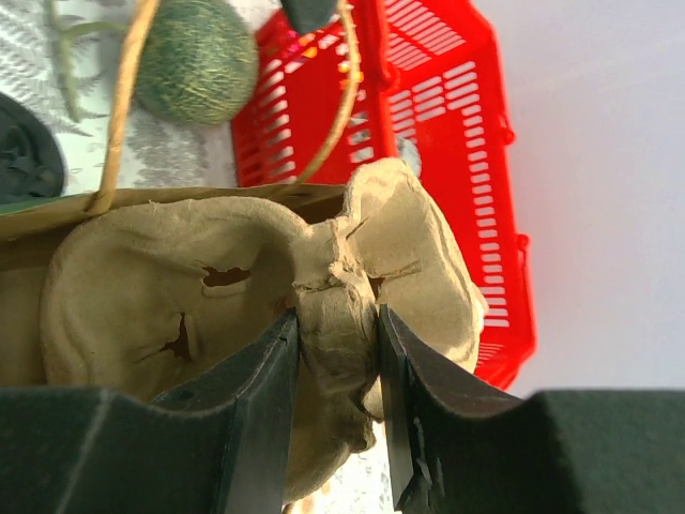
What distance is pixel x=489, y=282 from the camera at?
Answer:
0.593 m.
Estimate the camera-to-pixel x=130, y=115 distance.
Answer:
0.409 m.
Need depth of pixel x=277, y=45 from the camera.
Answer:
0.419 m.
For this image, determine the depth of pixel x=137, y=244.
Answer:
0.139 m.
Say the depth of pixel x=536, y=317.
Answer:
0.616 m.
